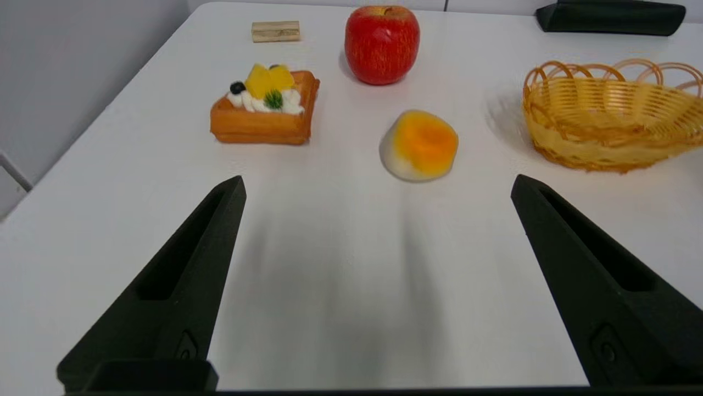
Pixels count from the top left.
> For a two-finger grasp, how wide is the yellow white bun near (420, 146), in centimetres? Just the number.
5.8
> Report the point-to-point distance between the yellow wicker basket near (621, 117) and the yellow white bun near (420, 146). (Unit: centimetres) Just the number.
22.2
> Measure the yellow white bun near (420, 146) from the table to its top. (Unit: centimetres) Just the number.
3.8
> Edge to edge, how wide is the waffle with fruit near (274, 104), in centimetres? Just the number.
8.0
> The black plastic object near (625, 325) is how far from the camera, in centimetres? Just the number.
7.1
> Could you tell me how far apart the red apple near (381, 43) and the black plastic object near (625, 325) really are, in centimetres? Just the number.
32.4
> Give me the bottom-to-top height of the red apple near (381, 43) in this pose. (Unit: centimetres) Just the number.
7.1
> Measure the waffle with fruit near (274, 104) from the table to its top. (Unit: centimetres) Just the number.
5.5
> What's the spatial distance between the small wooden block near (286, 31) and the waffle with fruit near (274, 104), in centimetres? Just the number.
21.5
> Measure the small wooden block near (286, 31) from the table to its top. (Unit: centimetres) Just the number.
1.6
